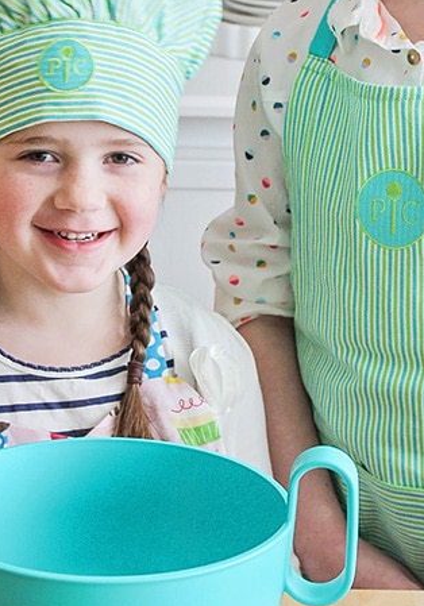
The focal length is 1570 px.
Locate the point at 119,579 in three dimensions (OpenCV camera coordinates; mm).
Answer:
(-47, 139, 794)

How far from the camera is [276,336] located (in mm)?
1518

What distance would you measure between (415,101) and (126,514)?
51 cm

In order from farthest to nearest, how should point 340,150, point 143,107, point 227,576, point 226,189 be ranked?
point 226,189 → point 340,150 → point 143,107 → point 227,576

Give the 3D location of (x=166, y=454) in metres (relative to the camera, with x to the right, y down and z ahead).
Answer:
(-0.03, 0.09, 0.98)

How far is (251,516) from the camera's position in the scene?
0.95 meters

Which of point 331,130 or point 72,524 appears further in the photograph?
point 331,130

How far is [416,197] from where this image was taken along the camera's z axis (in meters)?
1.35

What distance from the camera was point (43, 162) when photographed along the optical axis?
1179mm

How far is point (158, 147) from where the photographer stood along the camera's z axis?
119 centimetres

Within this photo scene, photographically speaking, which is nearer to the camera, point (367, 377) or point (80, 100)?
point (80, 100)

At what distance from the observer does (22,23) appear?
1146mm

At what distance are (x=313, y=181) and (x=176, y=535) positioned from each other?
0.51 m

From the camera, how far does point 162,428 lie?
1273mm

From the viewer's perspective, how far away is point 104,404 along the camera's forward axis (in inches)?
50.0

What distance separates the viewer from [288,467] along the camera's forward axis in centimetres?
147

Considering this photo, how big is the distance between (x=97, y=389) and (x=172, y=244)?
0.91 meters

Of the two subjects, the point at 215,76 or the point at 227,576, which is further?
the point at 215,76

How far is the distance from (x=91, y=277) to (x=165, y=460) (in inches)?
9.7

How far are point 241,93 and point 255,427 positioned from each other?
341 mm

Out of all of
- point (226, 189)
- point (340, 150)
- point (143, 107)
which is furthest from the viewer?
point (226, 189)

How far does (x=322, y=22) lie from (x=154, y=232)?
0.75 m

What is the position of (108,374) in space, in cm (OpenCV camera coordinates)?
(-8, 6, 127)
